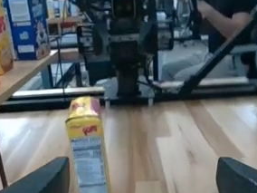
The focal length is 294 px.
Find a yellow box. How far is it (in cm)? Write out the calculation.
Location: (87, 151)
Endpoints: (72, 154), (103, 149)
Span in pixels = √((103 - 72)² + (154 - 149)²) = 31 px
Actual span ≈ 3.9 cm
Distance from the camera = focal length · actual span / span in pixels = 294 · 3.9 / 31 = 37.0 cm
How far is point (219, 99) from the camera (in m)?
0.740
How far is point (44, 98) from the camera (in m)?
0.797
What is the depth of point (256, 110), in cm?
66.3
